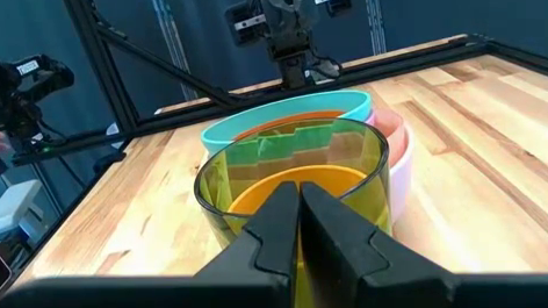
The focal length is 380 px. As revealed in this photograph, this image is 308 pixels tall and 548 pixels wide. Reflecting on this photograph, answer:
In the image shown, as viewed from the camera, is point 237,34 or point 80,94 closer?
point 237,34

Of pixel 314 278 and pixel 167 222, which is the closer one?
pixel 314 278

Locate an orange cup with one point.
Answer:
(329, 178)

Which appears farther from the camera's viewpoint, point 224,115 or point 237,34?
point 224,115

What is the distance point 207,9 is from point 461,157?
1353mm

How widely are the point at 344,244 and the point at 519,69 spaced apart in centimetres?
67.5

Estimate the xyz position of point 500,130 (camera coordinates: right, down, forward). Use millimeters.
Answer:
(271, -28, 454)

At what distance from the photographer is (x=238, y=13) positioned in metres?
0.546

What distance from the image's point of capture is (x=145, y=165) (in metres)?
0.628

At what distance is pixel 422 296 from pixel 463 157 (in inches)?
16.78

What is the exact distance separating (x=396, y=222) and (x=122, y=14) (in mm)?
1531

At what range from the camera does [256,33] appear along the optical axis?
1.828 ft

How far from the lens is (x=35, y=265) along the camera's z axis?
438mm

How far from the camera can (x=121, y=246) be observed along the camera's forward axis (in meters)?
0.429

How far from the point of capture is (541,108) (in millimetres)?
474

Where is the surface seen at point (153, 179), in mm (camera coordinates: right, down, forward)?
(-181, 38, 568)

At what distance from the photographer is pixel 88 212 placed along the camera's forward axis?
52.6cm

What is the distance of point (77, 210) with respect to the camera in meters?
0.539
